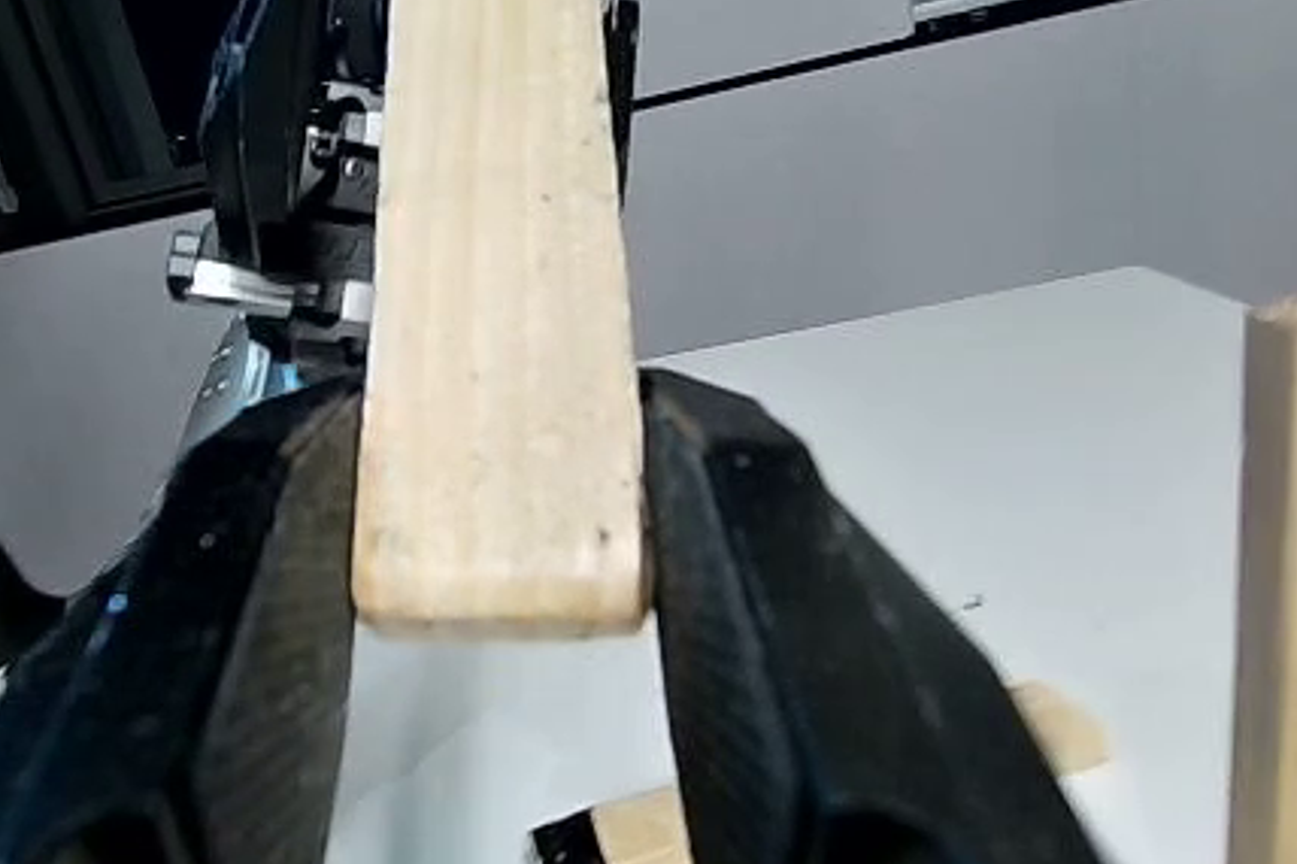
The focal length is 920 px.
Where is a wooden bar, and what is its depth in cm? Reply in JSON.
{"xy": [501, 398], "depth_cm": 9.3}
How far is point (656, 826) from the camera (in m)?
0.373
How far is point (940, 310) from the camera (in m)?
0.865
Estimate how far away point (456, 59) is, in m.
0.115
